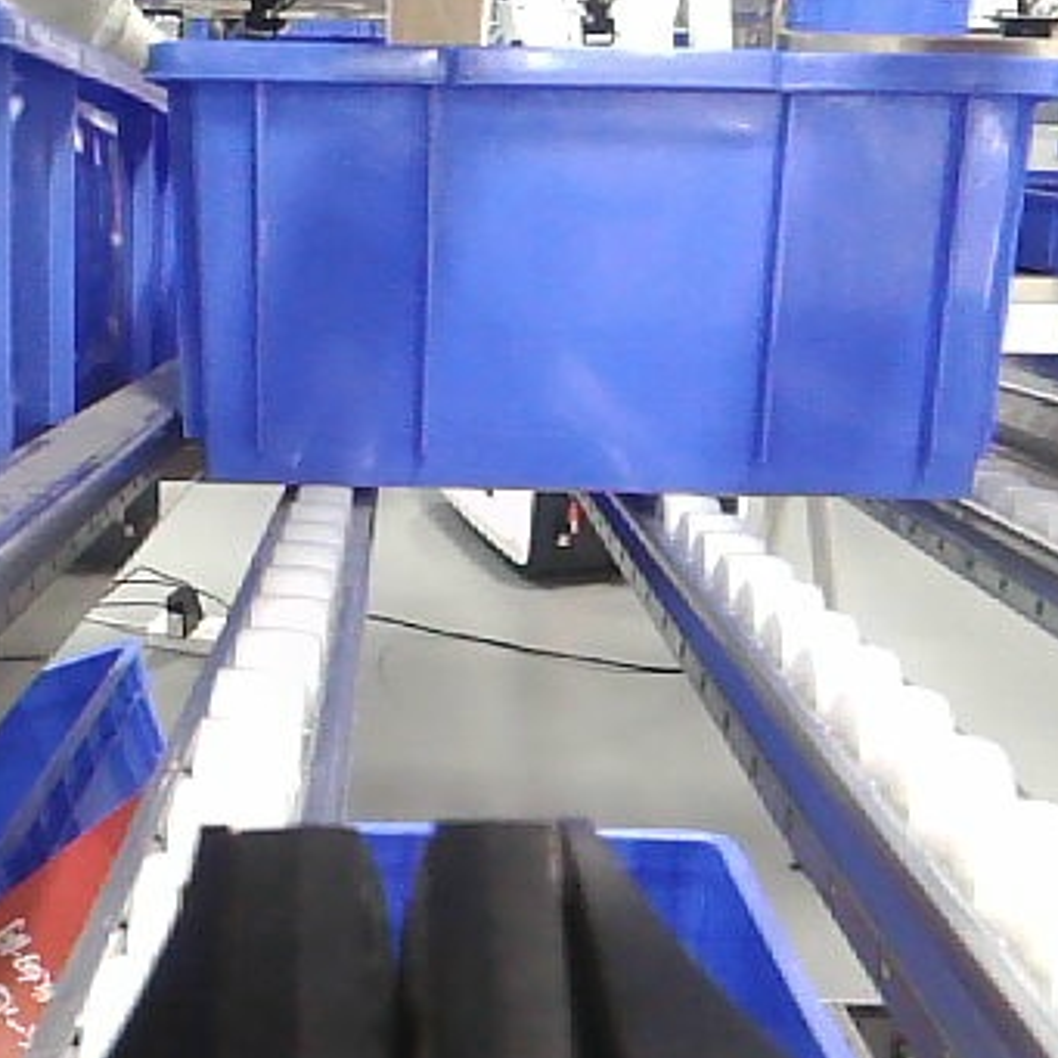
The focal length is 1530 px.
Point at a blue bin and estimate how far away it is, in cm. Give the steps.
Location: (600, 249)
Edges: (177, 261), (1006, 277)
Apparent size = √((1006 − 177)² + (277 − 261)²) = 829 px
Actual size ≈ 32.1 cm
Distance from the camera = focal length × actual size / apparent size = 1530 × 32.1 / 829 = 59.2 cm
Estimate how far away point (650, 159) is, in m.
0.592
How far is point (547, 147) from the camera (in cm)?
59.5
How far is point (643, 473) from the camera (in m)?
0.604
